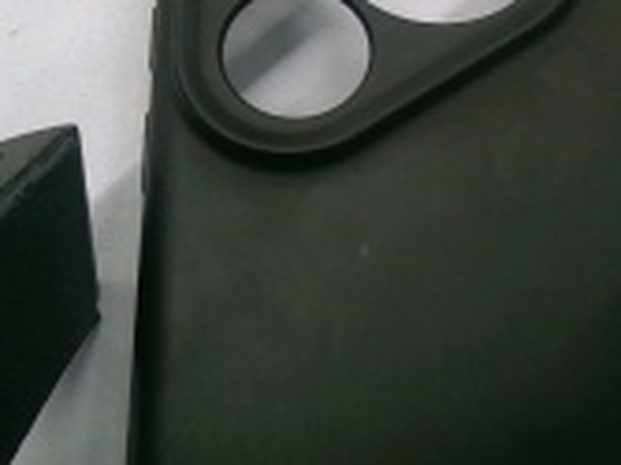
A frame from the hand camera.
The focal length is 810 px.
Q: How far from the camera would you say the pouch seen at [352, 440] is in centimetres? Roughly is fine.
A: No pouch in view, so I can't say.
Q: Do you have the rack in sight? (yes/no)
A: no
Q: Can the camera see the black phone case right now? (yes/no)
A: yes
